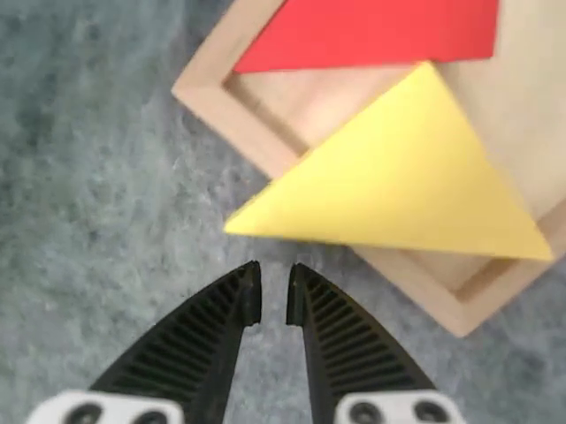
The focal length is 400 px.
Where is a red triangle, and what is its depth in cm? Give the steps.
Location: (371, 31)
Endpoints: (256, 37), (495, 24)
Span in pixels = √((495 - 256)² + (37 - 24)²) = 239 px
True span ≈ 6.3 cm
Distance = focal length · true span / span in pixels = 400 · 6.3 / 239 = 10.5 cm
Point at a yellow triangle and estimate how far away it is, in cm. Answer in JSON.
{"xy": [398, 176], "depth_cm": 10.9}
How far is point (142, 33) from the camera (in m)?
0.112
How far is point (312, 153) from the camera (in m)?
0.108
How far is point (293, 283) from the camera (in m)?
0.115
